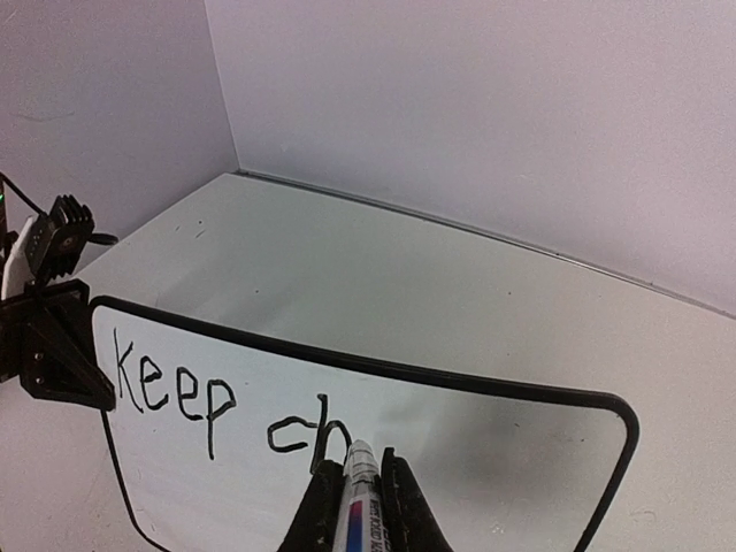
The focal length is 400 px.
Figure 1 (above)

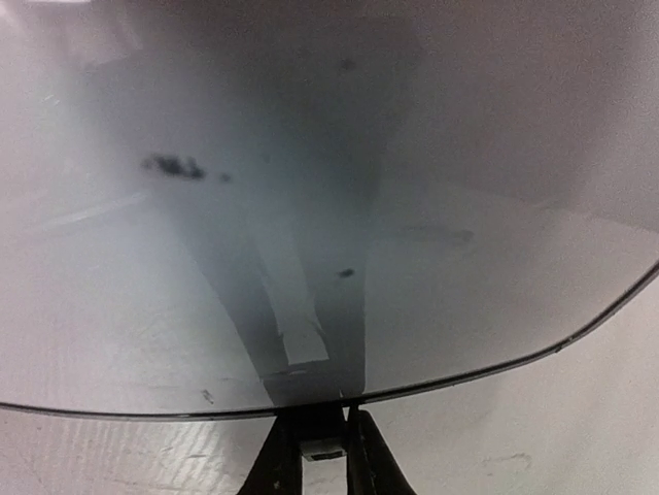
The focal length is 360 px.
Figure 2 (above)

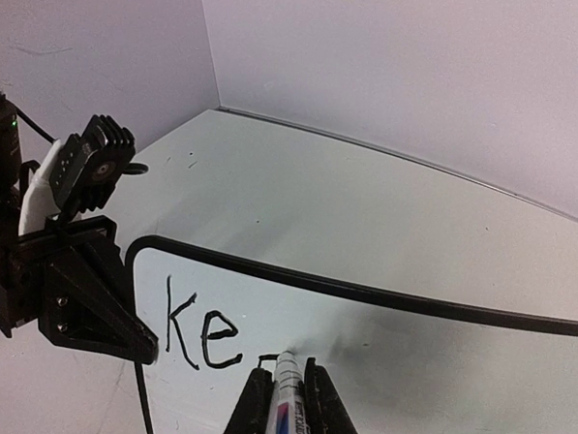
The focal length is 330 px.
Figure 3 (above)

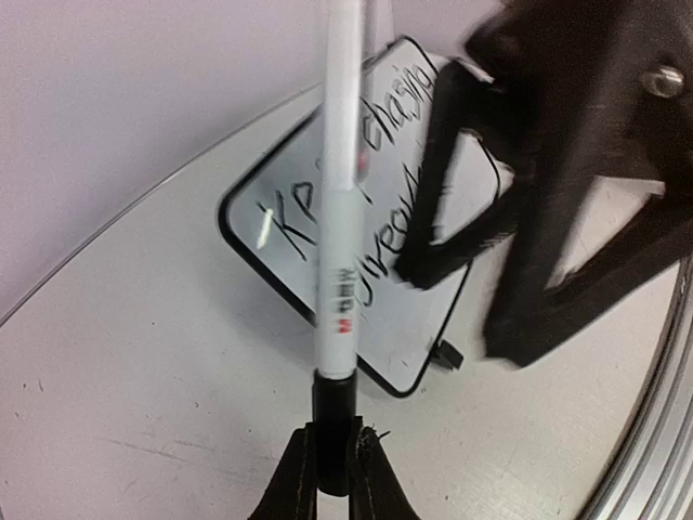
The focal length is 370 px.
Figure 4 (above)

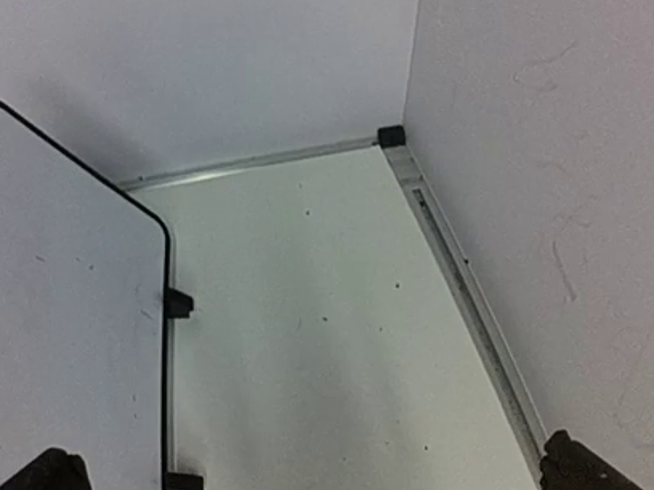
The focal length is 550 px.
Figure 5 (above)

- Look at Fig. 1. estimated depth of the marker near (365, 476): 8.5 centimeters
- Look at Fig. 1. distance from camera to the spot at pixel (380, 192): 67.7 centimeters
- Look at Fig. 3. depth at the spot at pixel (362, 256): 39.5 centimeters
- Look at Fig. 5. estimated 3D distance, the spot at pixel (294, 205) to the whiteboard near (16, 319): 30.8 centimeters
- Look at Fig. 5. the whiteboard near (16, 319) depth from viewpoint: 30.5 centimeters
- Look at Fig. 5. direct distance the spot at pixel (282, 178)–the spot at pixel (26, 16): 30.7 centimeters
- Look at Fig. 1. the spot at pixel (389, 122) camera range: 58.2 centimeters
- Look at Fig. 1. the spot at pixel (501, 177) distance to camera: 52.9 centimeters
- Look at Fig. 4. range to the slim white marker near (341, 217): 8.0 centimeters
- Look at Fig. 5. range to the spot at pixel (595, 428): 34.1 centimeters
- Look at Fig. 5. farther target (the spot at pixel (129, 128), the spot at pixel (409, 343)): The spot at pixel (129, 128)
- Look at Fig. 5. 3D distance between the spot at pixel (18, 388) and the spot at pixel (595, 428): 37.5 centimeters
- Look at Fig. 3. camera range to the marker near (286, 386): 8.3 centimeters
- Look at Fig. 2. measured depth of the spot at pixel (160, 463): 10.5 centimeters
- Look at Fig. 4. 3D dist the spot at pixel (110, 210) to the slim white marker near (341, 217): 63.7 centimeters
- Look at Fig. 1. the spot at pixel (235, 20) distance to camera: 61.1 centimeters
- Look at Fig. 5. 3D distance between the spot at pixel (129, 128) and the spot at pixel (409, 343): 35.4 centimeters
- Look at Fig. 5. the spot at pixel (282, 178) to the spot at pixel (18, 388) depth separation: 29.3 centimeters
